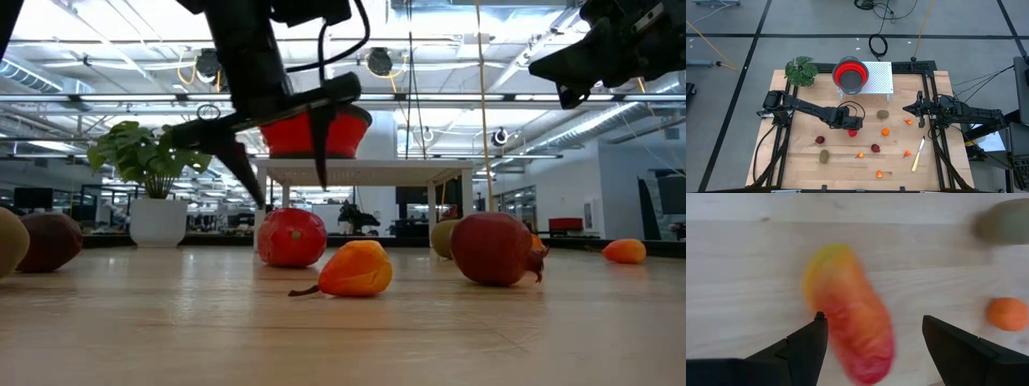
### left or right for the longer red-orange fruit at (852, 338)
left

### Approach-axis distance from fingertips to the longer red-orange fruit at (852, 338), please. Answer in mm.
approx. 5 millimeters

### quick one: wrist camera frame, up or down for the fingers to point at the longer red-orange fruit at (852, 338)
down

